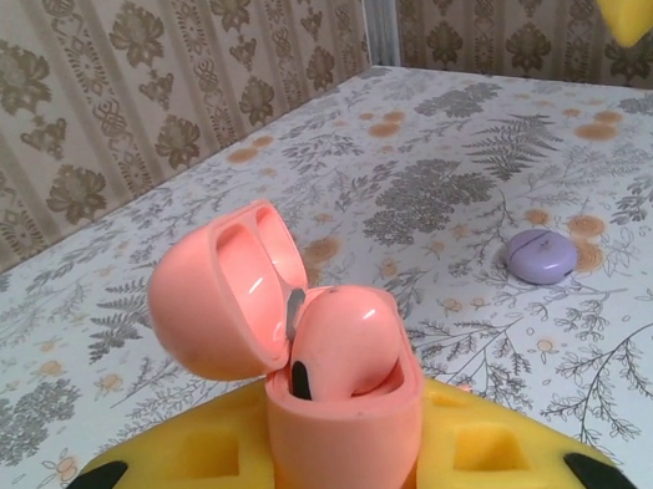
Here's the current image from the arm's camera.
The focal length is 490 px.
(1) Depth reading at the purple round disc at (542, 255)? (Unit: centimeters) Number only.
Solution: 34.5
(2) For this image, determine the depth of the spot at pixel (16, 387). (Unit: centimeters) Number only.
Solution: 36.0
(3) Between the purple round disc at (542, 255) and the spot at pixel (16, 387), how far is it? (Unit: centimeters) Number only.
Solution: 39.4
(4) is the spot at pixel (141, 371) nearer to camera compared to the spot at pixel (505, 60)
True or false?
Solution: true
